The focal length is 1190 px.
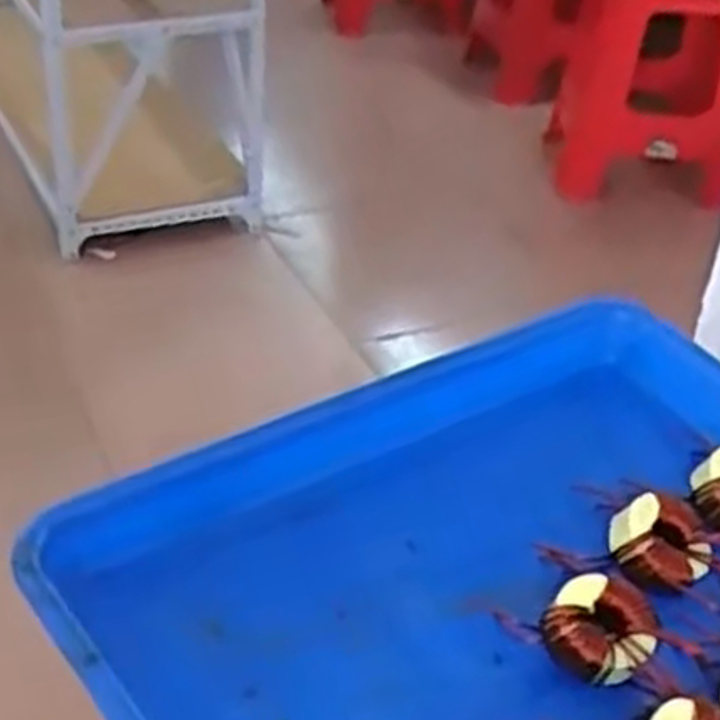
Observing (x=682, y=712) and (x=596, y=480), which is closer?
(x=682, y=712)

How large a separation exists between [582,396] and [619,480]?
0.199 ft

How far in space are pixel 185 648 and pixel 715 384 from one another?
0.290 meters

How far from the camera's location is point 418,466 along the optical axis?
21.63 inches

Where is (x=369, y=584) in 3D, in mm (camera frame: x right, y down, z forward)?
(4, 92, 485)

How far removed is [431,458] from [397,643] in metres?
0.115

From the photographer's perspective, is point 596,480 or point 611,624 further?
point 596,480

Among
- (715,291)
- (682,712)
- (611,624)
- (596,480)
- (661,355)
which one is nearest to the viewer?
(682,712)

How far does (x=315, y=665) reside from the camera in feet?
1.482

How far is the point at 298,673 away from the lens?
1.467 ft

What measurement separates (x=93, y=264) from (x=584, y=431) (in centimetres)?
233.6

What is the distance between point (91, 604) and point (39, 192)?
8.083 feet

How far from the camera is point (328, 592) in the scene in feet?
1.574

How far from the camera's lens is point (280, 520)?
0.506 m

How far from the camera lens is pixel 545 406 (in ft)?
1.905

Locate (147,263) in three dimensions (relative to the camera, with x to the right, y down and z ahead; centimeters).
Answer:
(-50.6, -22.9, 281.5)

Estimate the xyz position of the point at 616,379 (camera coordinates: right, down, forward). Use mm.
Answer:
(124, 10, 588)

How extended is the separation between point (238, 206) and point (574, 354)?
2.357 metres

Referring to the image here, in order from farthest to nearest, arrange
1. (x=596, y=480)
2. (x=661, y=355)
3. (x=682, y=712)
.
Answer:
(x=661, y=355), (x=596, y=480), (x=682, y=712)

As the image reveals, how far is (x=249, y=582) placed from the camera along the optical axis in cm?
47.9

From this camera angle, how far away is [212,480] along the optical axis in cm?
50.6

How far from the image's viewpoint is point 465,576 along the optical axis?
1.620 feet

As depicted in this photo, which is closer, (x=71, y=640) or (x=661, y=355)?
(x=71, y=640)
